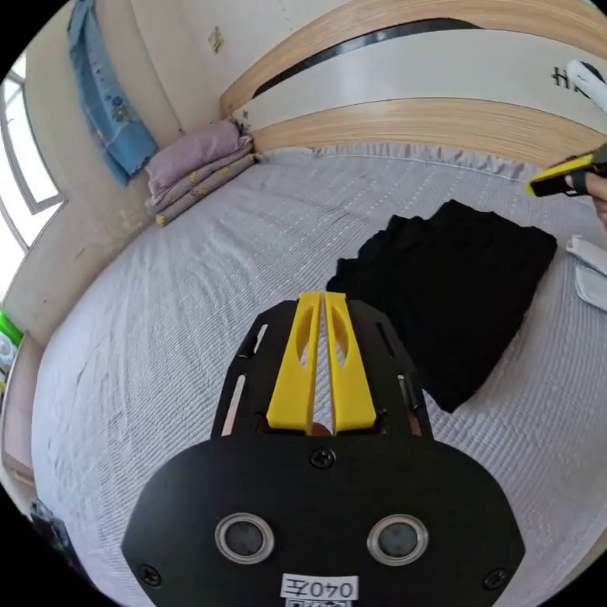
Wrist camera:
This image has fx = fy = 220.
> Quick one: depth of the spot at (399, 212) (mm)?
about 454 mm
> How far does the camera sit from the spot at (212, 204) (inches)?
about 41.2 in
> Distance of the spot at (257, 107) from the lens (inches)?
about 36.8 in
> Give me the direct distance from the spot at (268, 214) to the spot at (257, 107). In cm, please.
about 87.7 cm
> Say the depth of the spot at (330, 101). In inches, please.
about 24.4 in
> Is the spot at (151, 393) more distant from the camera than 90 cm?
no
